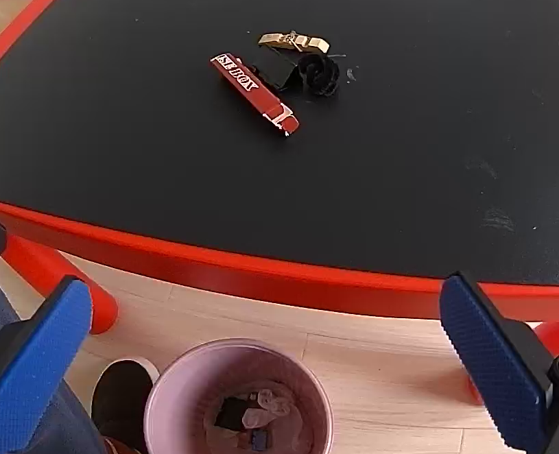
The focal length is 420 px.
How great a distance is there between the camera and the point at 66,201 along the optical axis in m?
0.268

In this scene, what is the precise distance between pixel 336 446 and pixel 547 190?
509 millimetres

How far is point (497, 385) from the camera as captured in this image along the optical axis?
8.1cm

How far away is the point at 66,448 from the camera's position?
33.7 centimetres

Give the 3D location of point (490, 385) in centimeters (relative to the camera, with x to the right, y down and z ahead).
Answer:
(4.8, 3.8, 8.4)

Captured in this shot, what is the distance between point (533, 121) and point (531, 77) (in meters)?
0.054

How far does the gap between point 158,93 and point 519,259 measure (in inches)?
11.21

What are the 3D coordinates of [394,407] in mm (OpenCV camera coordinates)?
(180, 288, 607)

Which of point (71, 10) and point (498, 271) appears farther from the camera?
point (71, 10)

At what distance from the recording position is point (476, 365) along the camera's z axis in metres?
0.091

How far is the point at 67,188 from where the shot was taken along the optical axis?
0.274 meters

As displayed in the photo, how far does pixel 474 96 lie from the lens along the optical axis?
11.11 inches

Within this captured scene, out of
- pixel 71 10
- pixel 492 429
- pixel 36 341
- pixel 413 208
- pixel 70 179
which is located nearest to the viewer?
pixel 36 341

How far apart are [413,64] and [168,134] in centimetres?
19.7

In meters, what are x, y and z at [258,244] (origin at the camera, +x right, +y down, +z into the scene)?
(-0.012, 0.010, 0.240)

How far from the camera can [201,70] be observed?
1.056 ft

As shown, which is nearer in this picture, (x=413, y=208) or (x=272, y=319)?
(x=413, y=208)

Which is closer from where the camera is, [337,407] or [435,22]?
[435,22]

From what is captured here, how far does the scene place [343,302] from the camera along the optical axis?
0.243 meters

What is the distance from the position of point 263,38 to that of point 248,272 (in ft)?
0.679

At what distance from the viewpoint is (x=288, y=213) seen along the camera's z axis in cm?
24.9

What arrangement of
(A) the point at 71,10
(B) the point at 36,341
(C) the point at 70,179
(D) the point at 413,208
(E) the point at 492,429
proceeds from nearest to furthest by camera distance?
(B) the point at 36,341, (D) the point at 413,208, (C) the point at 70,179, (A) the point at 71,10, (E) the point at 492,429

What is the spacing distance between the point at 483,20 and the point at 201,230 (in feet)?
1.044
